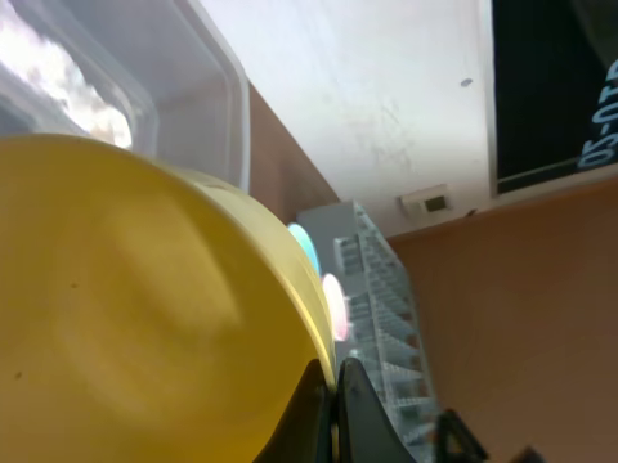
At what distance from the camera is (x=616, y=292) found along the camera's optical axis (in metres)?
0.975

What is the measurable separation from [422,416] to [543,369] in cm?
33.3

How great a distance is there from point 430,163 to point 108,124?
800 mm

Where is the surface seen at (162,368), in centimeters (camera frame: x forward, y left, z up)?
(14.2, 4.8, -4.6)

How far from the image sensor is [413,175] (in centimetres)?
98.9

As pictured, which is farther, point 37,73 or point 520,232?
point 520,232

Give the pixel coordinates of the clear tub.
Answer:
(183, 64)

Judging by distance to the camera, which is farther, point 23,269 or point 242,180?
point 242,180

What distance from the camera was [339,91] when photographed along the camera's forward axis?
2.367 ft

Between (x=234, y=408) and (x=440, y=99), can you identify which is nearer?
(x=234, y=408)

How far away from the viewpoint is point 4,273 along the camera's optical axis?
118 mm

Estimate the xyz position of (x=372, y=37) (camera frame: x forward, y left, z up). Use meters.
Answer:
(0.631, -0.098, 0.296)

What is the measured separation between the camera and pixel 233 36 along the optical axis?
603mm

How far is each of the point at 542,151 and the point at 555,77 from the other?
0.250 m

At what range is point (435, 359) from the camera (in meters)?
1.042

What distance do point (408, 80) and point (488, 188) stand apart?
50.4cm

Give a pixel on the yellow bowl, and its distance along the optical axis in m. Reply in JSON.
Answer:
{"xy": [94, 283], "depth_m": 0.134}

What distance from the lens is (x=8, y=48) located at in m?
0.237

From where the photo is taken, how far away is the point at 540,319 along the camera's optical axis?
100.3cm
